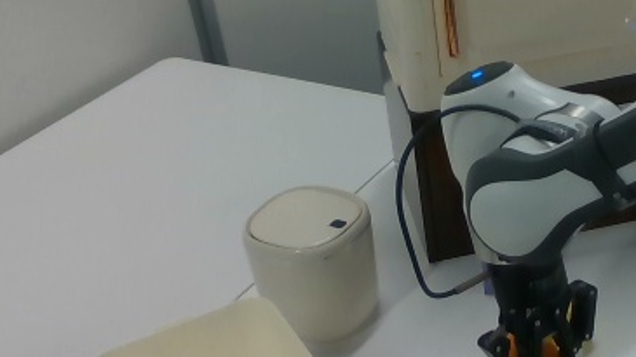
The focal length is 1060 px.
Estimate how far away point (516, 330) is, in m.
1.037
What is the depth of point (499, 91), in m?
0.920
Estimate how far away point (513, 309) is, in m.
1.023
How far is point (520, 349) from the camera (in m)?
1.069
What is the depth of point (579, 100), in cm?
91.3
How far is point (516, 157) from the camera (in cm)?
83.7
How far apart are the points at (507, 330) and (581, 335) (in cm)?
9.5
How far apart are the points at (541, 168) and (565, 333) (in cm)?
30.3
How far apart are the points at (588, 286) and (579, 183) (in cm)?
30.2
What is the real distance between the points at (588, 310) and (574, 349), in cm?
4.2
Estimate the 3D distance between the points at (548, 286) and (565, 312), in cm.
5.7
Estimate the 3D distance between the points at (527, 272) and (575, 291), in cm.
9.9
